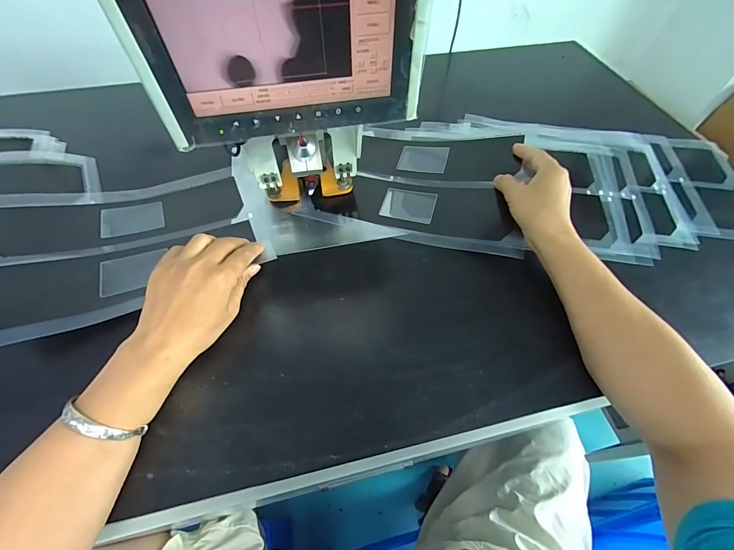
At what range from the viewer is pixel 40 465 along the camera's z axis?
0.772 feet

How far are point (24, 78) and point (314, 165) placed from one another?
1642 millimetres

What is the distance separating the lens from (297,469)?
0.925 feet

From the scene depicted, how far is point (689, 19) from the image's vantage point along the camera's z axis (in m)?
1.11

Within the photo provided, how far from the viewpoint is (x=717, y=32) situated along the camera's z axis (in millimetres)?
1042

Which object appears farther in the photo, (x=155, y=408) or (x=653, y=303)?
(x=653, y=303)

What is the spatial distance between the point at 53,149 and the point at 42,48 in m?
1.20

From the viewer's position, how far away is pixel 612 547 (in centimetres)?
60.0

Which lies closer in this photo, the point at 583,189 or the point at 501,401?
the point at 501,401

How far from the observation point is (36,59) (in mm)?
1216

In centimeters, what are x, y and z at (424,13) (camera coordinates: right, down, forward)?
(4.2, -19.2, 24.9)

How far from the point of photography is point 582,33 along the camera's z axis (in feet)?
4.40

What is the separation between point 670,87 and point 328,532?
1.79m

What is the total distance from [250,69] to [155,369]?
254 mm

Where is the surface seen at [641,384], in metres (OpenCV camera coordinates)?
(0.229, 0.091, 0.281)

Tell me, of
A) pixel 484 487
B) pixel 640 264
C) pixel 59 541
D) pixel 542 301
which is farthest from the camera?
pixel 484 487

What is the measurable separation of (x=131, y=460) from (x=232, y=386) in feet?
0.30

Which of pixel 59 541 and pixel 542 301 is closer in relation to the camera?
pixel 59 541

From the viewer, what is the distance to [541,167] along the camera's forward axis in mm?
380

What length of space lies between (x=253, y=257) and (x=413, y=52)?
0.24 meters

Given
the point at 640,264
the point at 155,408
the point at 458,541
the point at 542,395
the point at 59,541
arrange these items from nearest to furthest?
1. the point at 59,541
2. the point at 155,408
3. the point at 542,395
4. the point at 640,264
5. the point at 458,541

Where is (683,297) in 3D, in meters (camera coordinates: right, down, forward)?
(0.354, 0.025, 0.378)

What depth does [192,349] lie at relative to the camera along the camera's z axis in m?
0.31
